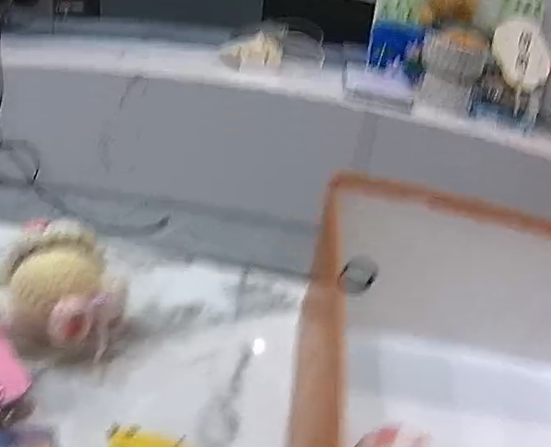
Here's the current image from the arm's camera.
Input: Could you figure out which of the spot at (437, 284) and the spot at (279, 139) is farther away?
Output: the spot at (279, 139)
Input: At what distance from the camera does the spot at (1, 78) appear?
Output: approximately 126 centimetres
Input: Which is the more faraway one, the spot at (111, 228) or the spot at (313, 378)?
Output: the spot at (111, 228)
Input: The spot at (136, 169) closer than 200 centimetres to the lens? Return a boolean.
Output: true
Input: Can you tell how far the spot at (330, 66) is from the camera?
Output: approximately 145 centimetres
Input: From the spot at (279, 139), how far is the spot at (136, 169)?
Output: approximately 32 centimetres
